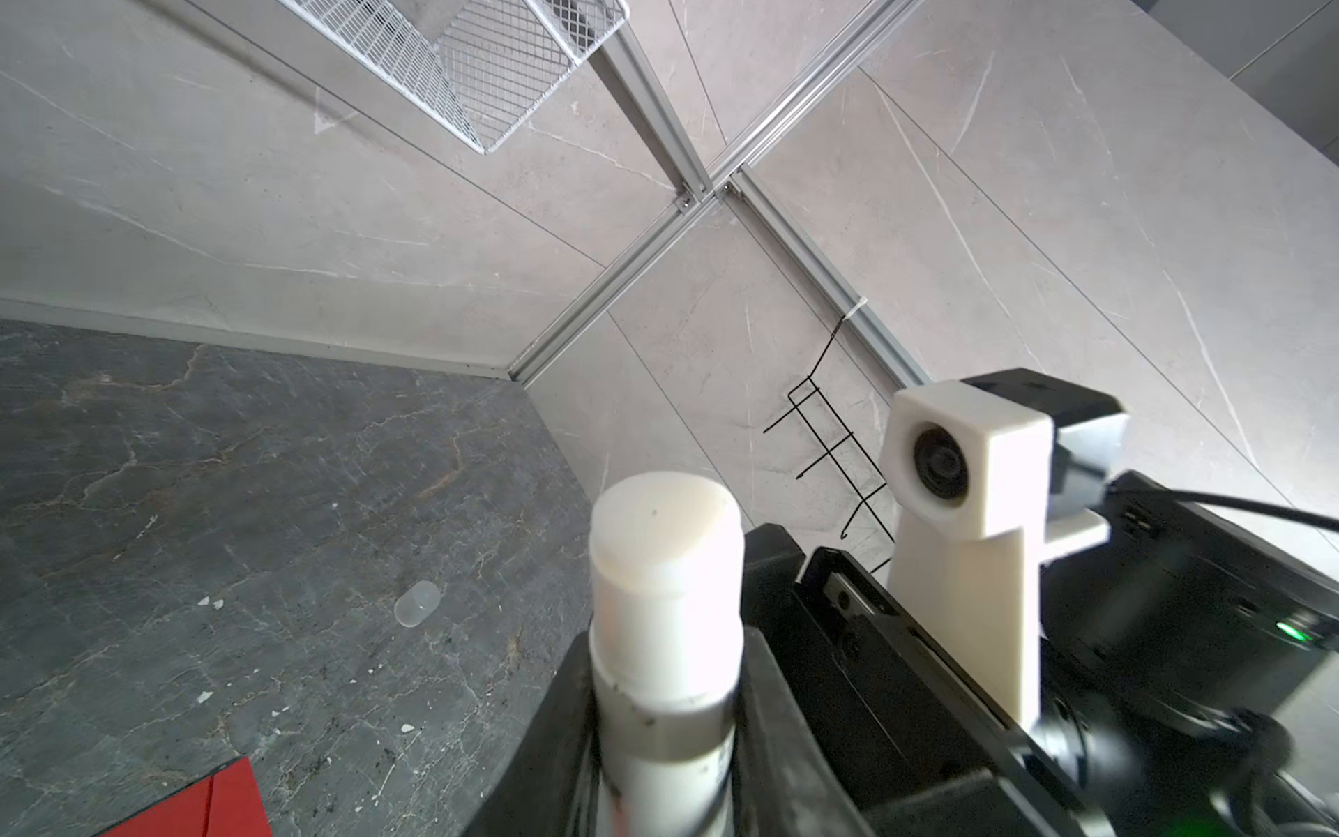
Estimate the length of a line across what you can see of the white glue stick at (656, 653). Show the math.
Actual size ≈ 2.2 cm
Endpoints: (589, 653), (742, 653)
Size in pixels = 742 − 589 = 153 px
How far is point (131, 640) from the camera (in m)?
0.258
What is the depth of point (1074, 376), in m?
0.577
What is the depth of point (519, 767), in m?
0.066
